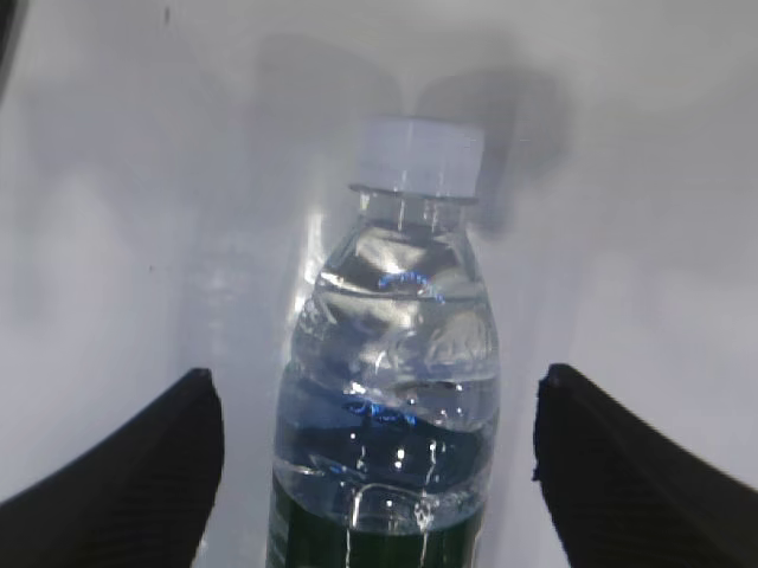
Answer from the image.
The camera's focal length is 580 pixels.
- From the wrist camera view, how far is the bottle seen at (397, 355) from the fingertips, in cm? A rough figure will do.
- 2 cm
